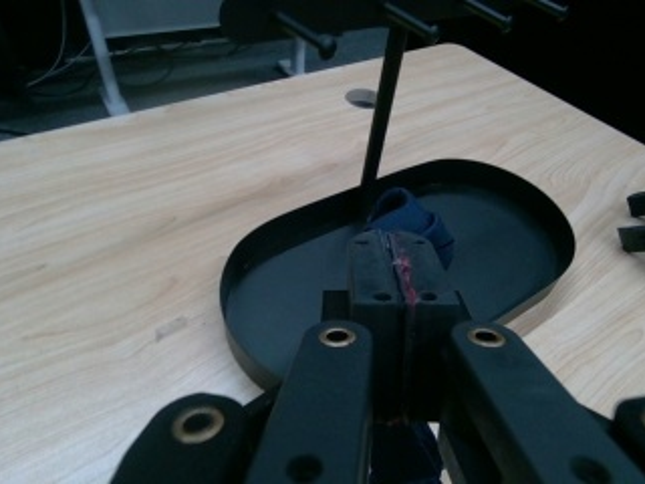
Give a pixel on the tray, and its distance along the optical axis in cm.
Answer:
(248,265), 32.9 cm

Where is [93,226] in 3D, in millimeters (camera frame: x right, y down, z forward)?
(-181, -12, 355)

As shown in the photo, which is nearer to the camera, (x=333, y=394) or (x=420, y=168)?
(x=333, y=394)

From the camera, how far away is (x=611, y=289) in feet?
1.146

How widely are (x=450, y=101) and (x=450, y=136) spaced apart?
0.080m

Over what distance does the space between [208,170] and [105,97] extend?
1.403 meters

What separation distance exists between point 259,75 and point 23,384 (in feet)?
5.775

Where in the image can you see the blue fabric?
[418, 214]

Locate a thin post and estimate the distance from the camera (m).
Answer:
(379,111), 0.298 m

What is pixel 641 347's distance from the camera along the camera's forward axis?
0.311m

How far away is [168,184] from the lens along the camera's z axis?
0.396 metres

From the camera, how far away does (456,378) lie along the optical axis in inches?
2.70

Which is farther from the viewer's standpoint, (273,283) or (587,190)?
(587,190)

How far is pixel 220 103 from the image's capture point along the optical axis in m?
0.497

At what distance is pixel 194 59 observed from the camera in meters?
1.880

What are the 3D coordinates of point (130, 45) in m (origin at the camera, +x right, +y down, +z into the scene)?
(-0.799, -0.819, 1.852)

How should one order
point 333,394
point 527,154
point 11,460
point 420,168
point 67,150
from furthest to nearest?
point 527,154, point 67,150, point 420,168, point 11,460, point 333,394

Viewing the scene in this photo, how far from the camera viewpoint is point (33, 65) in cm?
167.3

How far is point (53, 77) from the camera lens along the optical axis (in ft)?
5.623

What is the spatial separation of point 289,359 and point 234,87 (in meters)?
1.654
